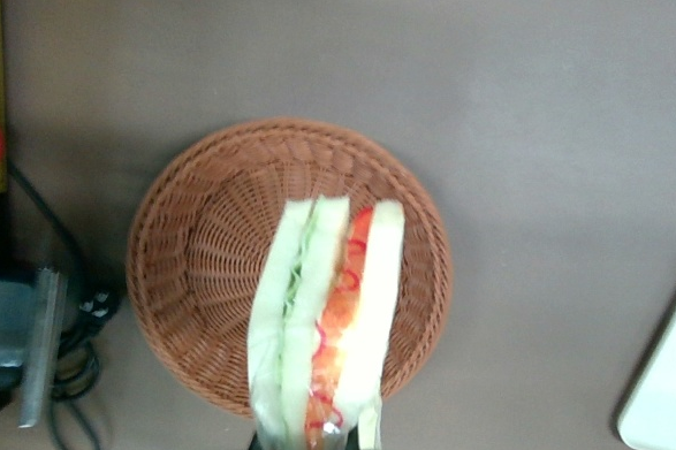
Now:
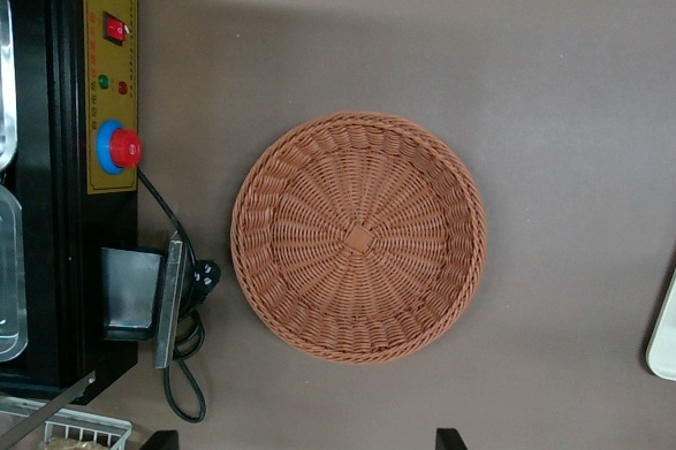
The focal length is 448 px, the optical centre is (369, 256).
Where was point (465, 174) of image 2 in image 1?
[431, 212]
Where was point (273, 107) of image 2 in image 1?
[194, 98]
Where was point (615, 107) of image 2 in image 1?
[623, 138]
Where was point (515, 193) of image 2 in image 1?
[491, 232]
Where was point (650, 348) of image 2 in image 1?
[623, 416]
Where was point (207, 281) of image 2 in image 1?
[101, 313]
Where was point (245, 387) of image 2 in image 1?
[152, 430]
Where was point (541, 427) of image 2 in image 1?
out of view
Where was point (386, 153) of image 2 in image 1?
[336, 171]
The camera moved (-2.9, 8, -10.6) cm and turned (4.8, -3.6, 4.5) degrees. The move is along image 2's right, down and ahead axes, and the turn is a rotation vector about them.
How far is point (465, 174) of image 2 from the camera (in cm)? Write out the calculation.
Match in image 1: (431, 212)
Lens distortion: small
Corrected for the turn = (431, 212) rotated by (-4.8, 3.6, -4.5) degrees = (457, 244)
Shift in y = 244 − 174 = 70 px
Pixels from centre = 244 − 256 = -12 px
Depth = (focal length × move down − pixels from centre × move ahead) ÷ shift = (448 × 8 − (-12) × (-10.6)) ÷ 70 = (3584 − 127.2) ÷ 70 = 3456.8 ÷ 70 = 49.4 cm
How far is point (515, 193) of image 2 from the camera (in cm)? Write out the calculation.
Match in image 1: (491, 232)
Lens distortion: small
Corrected for the turn = (491, 232) rotated by (-4.8, 3.6, -4.5) degrees = (521, 259)
Shift in y = 259 − 193 = 66 px
Pixels from centre = 259 − 256 = 3 px
Depth = (focal length × move down − pixels from centre × move ahead) ÷ shift = (448 × 8 − 3 × (-10.6)) ÷ 66 = (3584 − (-31.8)) ÷ 66 = 3615.8 ÷ 66 = 54.8 cm
